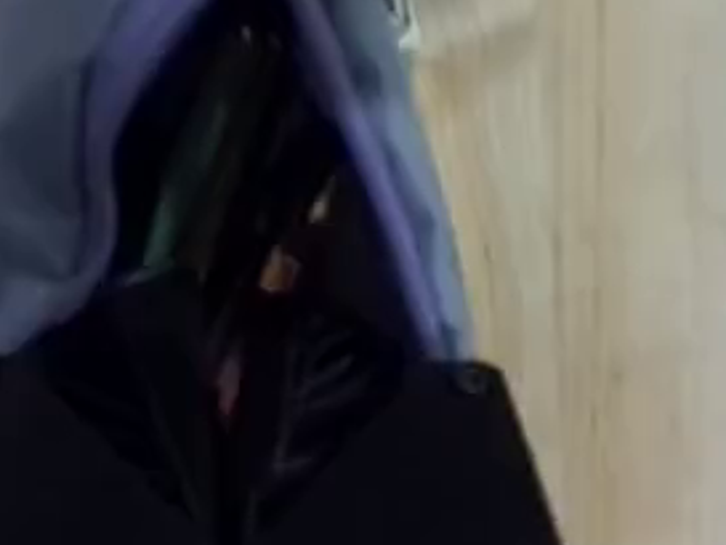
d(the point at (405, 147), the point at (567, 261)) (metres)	0.12
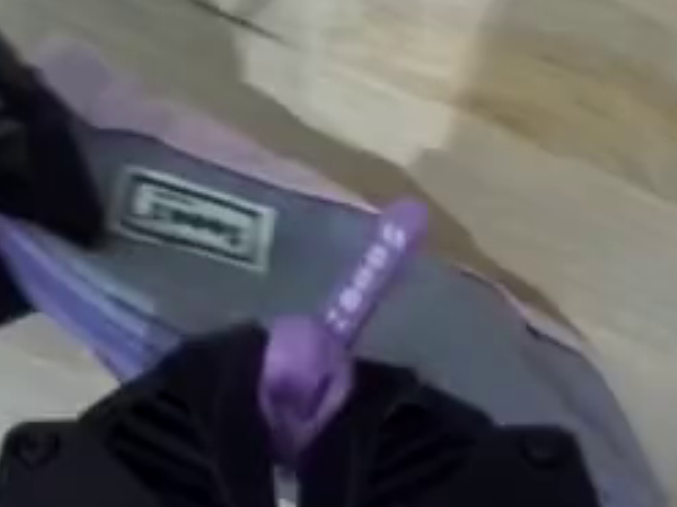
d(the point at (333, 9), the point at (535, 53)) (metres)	0.06
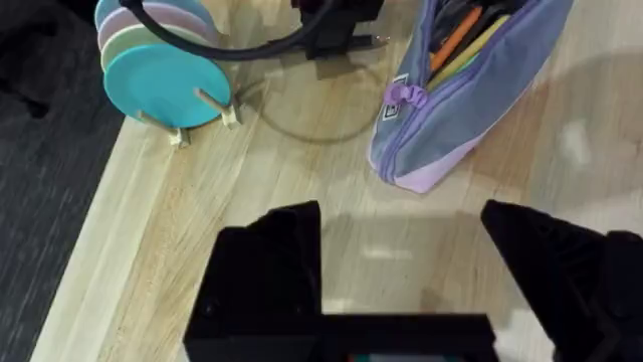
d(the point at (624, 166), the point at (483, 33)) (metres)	0.16
